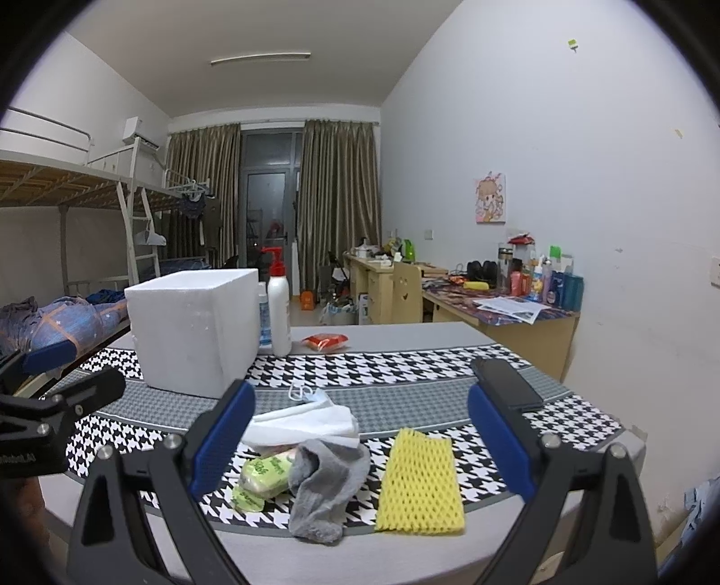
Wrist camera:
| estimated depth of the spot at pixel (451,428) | 0.3 m |
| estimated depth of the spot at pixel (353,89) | 3.0 m |
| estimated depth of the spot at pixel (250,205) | 3.7 m |
